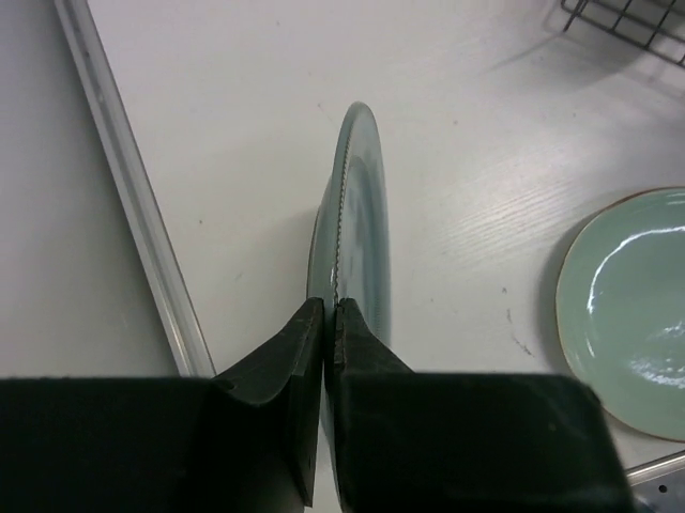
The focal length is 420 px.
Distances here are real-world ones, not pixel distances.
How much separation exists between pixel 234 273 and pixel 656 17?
424 mm

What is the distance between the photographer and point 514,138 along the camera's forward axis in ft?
1.18

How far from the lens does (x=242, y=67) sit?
0.40m

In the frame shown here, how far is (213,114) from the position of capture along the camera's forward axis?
396mm

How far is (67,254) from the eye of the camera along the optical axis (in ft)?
1.34

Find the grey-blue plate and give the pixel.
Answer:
(359,218)

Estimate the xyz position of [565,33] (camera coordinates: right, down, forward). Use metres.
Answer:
(0.192, -0.199, 0.360)

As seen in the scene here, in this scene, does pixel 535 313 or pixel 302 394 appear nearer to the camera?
pixel 302 394

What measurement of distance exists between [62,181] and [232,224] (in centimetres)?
18.6

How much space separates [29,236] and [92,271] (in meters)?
0.08

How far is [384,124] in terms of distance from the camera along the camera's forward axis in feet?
1.23

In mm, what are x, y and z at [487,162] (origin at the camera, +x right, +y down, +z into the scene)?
(123, -86, 362)

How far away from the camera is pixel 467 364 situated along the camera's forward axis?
0.35 meters

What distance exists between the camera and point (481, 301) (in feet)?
1.17

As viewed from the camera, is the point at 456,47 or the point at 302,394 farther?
the point at 456,47

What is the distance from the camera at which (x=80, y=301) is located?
40.4 centimetres

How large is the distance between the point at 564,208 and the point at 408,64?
18.7 centimetres
